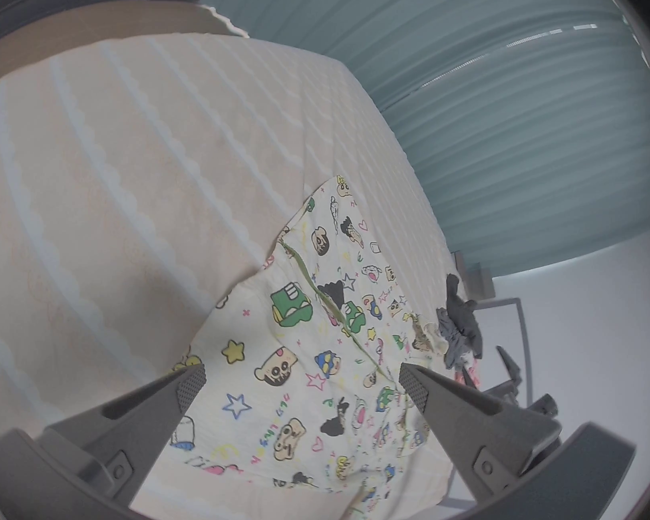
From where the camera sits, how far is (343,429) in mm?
241

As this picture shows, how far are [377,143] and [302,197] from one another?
580 millimetres

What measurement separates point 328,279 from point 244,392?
0.569ft

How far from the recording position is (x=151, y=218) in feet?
0.455

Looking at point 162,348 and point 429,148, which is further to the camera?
point 429,148

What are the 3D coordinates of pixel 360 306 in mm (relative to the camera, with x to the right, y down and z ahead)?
(60, 76, 336)

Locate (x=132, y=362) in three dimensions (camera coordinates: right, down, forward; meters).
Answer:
(-0.140, 0.076, 0.103)

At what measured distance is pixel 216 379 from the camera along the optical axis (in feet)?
0.475

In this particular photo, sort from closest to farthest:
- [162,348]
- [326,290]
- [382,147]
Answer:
[162,348] → [326,290] → [382,147]

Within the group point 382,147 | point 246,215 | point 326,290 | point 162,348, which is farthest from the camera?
point 382,147

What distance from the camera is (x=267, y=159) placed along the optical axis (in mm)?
261

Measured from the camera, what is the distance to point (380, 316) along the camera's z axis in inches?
14.94

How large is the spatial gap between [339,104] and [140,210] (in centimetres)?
62.8

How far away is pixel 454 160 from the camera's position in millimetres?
1196

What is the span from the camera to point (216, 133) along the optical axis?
0.210 meters

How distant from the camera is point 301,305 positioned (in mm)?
234

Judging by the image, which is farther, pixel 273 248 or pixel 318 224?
pixel 318 224

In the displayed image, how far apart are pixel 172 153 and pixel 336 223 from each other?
0.818ft

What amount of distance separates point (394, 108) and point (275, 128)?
122.0 centimetres

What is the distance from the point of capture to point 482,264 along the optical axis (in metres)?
1.705

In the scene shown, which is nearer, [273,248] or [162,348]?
[162,348]

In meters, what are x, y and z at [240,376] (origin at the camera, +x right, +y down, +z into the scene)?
(-0.075, 0.106, 0.162)

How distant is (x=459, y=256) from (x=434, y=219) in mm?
846
